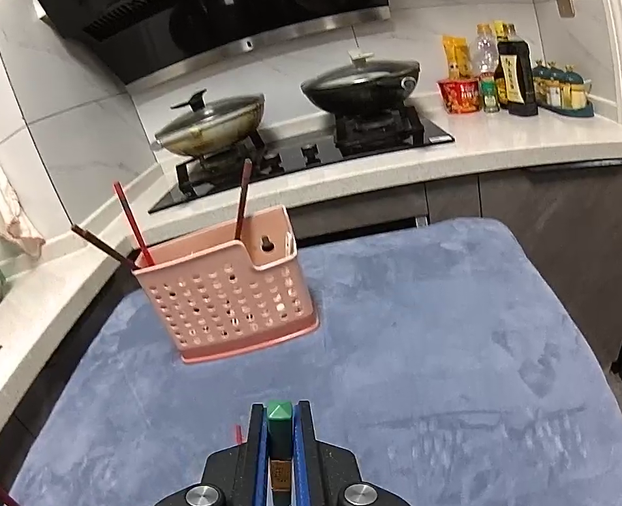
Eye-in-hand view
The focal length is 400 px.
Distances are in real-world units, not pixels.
The spot at (76, 210) and the spot at (226, 283) are 70.4cm apart.
The distance from the camera to the spot at (76, 210) comes out to 91.3cm.
Of the spot at (201, 376) and the spot at (453, 89), the one nearer the lens is the spot at (201, 376).
Comparing the spot at (218, 151) and the spot at (226, 283), the smaller distance from the camera belongs to the spot at (226, 283).
Straight-line distance, the spot at (170, 57) to the spot at (218, 151): 38.7cm.
The spot at (28, 315) has a depth from the camera of 65.3cm.
